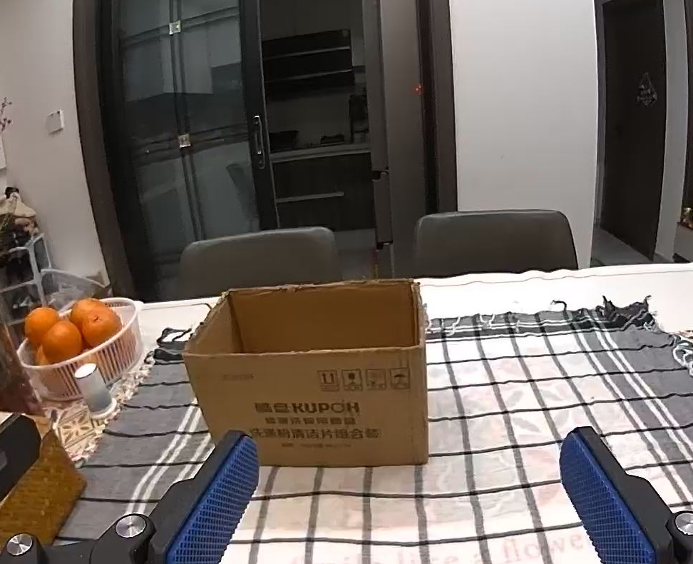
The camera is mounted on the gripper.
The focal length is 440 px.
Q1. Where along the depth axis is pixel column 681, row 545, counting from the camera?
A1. 0.053 metres

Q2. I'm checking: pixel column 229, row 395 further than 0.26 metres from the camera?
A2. yes

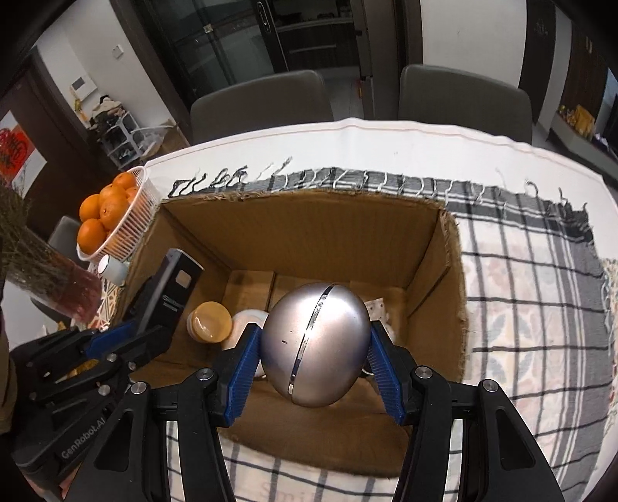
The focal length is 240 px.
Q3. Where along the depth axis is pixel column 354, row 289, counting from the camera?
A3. 0.254 metres

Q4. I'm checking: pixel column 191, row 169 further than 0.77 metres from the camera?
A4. no

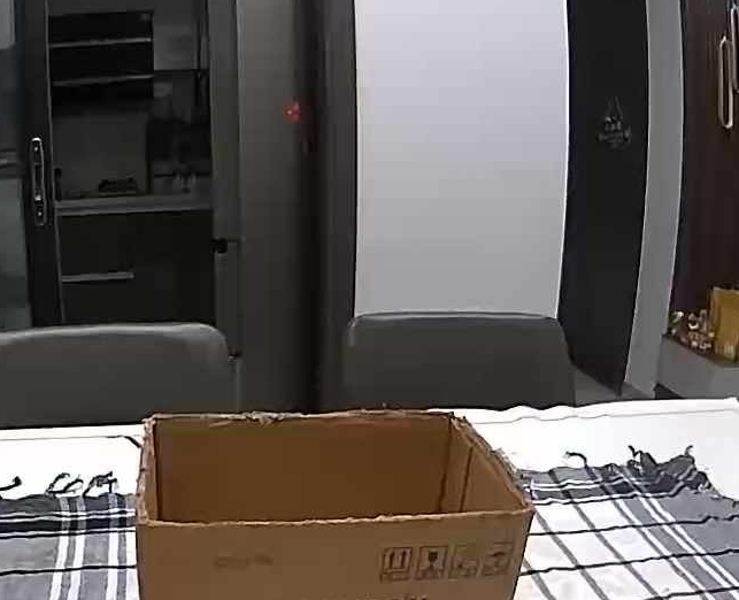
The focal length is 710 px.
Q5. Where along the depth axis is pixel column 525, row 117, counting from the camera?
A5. 1.801 metres

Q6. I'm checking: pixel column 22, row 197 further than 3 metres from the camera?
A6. no

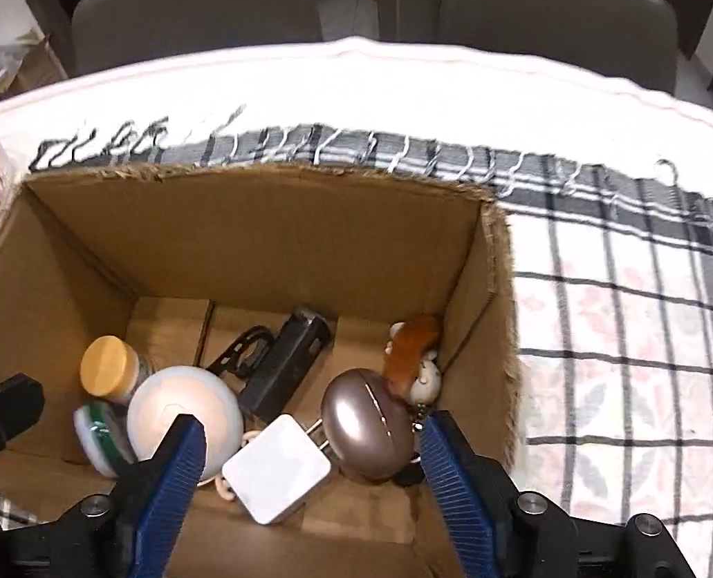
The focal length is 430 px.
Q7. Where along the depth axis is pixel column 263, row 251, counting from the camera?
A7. 0.212 metres

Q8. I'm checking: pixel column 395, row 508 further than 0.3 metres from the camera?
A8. no

